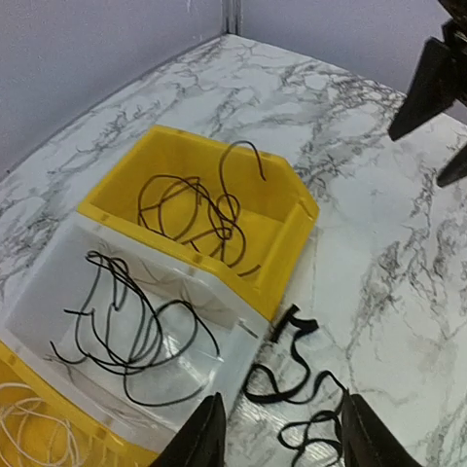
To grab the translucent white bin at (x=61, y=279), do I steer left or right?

left

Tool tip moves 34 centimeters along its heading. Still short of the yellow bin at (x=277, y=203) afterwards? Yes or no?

no

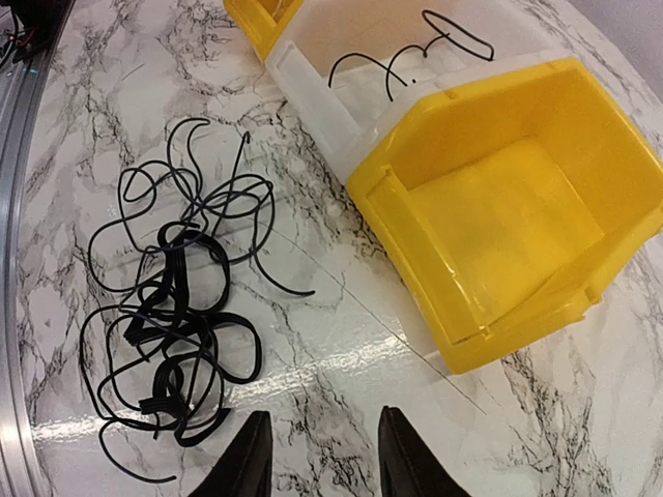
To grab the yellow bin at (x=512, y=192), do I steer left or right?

right

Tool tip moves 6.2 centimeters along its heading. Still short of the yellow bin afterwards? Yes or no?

yes

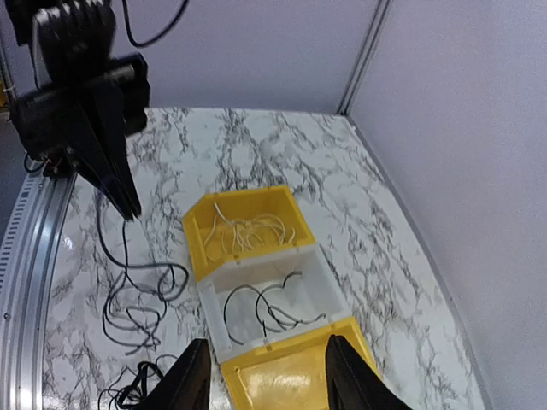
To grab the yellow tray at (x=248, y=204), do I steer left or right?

left

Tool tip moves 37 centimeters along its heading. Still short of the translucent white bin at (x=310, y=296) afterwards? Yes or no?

no

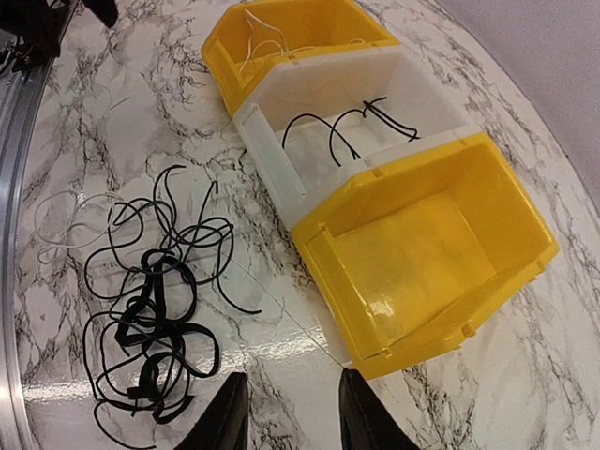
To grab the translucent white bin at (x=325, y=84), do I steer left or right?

right

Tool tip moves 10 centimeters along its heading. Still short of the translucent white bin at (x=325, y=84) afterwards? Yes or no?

yes

